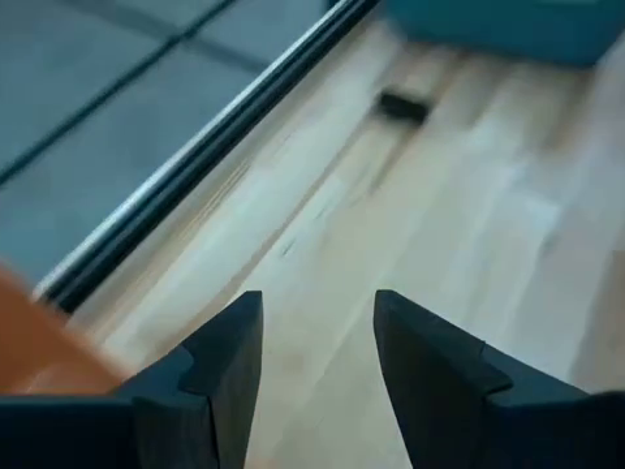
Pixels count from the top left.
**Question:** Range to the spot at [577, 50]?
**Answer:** Close to 431mm.

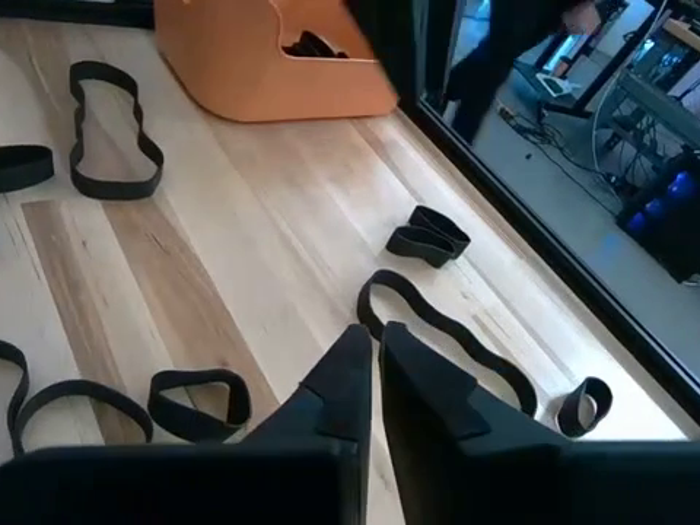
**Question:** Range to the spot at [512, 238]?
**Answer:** Close to 472mm.

